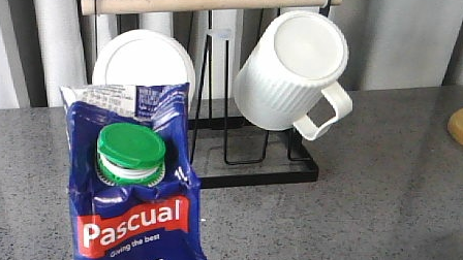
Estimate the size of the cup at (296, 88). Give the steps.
True size ≈ 11.2 cm
Endpoints: (270, 129), (336, 26)
Apparent size = sqrt((336 - 270)^2 + (129 - 26)^2) = 122 px
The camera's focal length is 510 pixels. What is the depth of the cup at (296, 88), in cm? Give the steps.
Depth = focal length * true size / apparent size = 510 * 11.2 / 122 = 46.8 cm
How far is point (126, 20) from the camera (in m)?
0.619
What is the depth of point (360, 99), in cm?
68.8
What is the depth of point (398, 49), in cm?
68.8
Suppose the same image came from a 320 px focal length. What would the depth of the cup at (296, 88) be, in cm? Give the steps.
Depth = focal length * true size / apparent size = 320 * 11.2 / 122 = 29.4 cm
